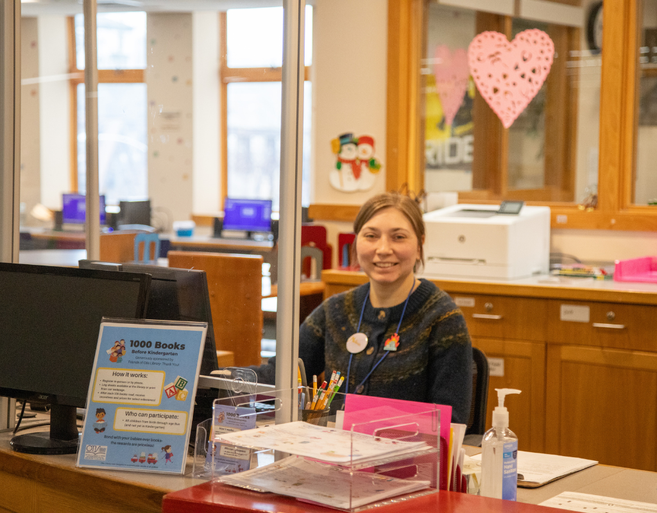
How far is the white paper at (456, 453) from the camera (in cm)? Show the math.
Opposite edges: (458, 423), (454, 491)
Real span ≈ 16.8 cm
Span in pixels = √((458 - 454)² + (491 - 423)²) = 68 px
Focal length ≈ 1480 px
Distance from the camera = focal length · real span / span in pixels = 1480 · 16.8 / 68 = 365.6 cm
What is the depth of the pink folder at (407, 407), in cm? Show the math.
Opposite edges: (345, 401), (450, 422)
Real span ≈ 26.3 cm
Span in pixels = √((450 - 345)² + (422 - 401)²) = 107 px
Distance from the camera = focal length · real span / span in pixels = 1480 · 26.3 / 107 = 363.8 cm
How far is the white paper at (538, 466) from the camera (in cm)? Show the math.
Opposite edges: (465, 455), (582, 469)
Real span ≈ 31.9 cm
Span in pixels = √((582 - 465)² + (469 - 455)²) = 118 px
Distance from the camera = focal length · real span / span in pixels = 1480 · 31.9 / 118 = 400.1 cm
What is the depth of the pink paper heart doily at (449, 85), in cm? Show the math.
Opposite edges: (447, 47), (447, 125)
Real span ≈ 35.8 cm
Span in pixels = 125 - 47 = 78 px
Distance from the camera = focal length · real span / span in pixels = 1480 · 35.8 / 78 = 679.3 cm
